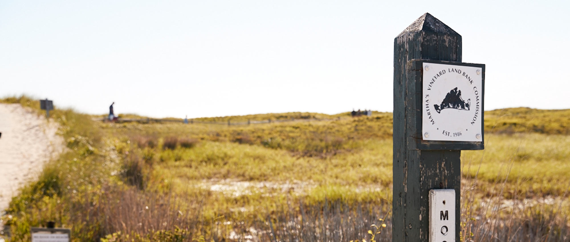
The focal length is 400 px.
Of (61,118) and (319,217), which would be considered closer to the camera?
(319,217)

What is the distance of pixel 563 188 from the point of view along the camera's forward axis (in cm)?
821

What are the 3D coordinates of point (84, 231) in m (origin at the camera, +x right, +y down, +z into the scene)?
(-2.31, 1.27, 4.61)

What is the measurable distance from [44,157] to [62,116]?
5008mm

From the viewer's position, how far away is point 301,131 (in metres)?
22.6

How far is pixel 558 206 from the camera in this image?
627cm

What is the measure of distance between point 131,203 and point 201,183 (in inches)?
175

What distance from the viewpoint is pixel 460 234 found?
8.52 ft

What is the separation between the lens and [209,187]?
8.54 metres

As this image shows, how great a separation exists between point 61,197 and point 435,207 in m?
6.25

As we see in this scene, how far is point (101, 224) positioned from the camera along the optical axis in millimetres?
4828

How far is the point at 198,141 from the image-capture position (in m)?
15.6

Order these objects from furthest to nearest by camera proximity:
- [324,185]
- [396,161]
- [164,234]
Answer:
[324,185], [164,234], [396,161]

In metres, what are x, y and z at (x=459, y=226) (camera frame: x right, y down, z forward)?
(0.75, 0.45, 1.72)

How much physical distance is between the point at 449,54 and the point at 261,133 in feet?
65.0

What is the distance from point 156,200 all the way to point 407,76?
14.8 feet

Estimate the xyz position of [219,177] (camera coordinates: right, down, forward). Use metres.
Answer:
(-1.71, 1.47, 10.40)

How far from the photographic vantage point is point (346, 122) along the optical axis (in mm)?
28109

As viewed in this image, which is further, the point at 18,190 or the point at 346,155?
the point at 346,155

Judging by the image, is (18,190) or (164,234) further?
(18,190)

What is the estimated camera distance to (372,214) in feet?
11.5

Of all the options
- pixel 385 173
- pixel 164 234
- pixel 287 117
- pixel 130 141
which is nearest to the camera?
pixel 164 234

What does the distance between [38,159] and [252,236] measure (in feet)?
24.8
